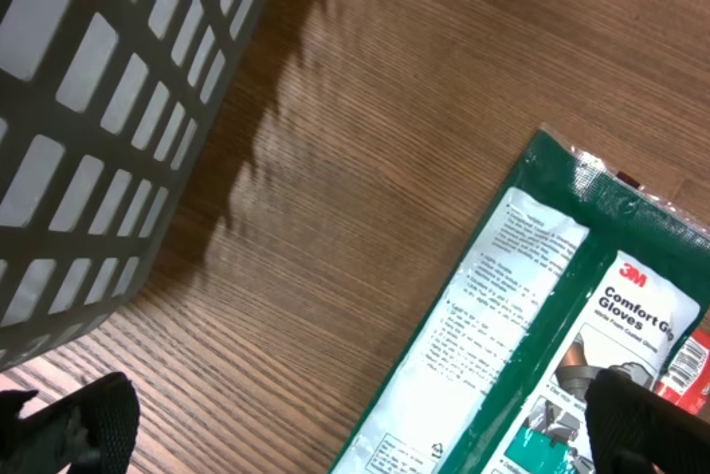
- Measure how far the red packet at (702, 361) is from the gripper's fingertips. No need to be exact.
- approximately 0.25 metres
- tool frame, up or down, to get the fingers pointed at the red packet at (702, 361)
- down
